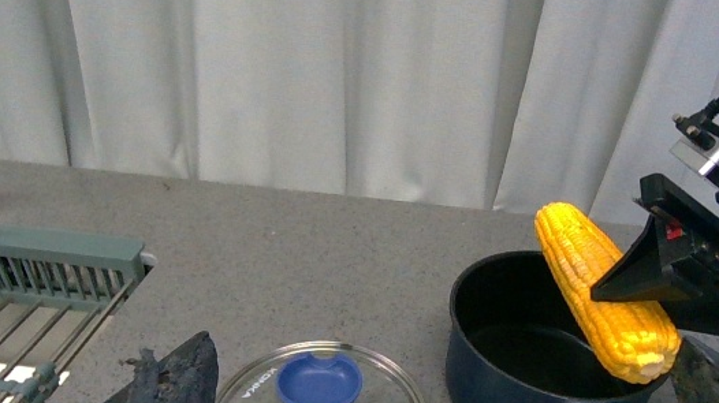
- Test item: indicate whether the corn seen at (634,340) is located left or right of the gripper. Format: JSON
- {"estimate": "right"}
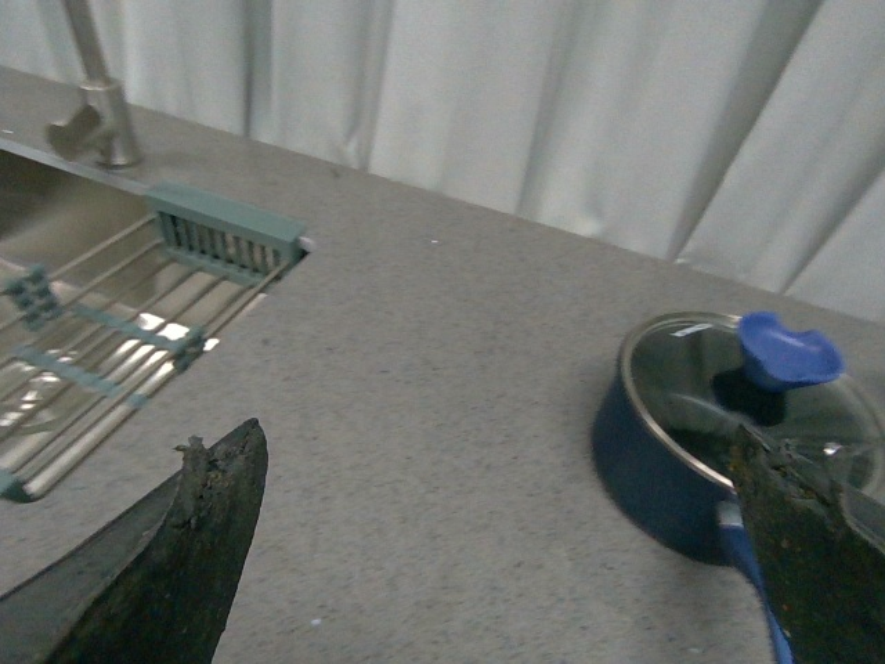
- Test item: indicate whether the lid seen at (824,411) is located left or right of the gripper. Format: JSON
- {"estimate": "right"}
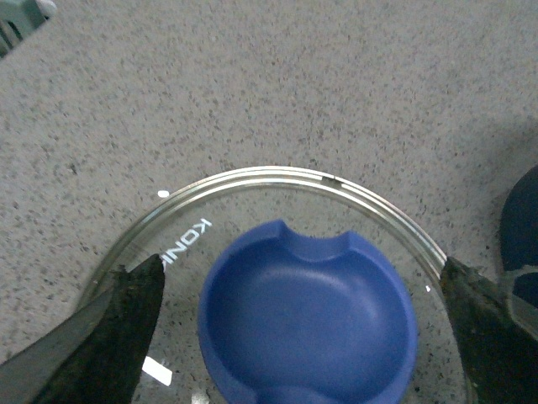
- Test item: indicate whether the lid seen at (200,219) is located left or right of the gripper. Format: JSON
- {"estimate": "left"}
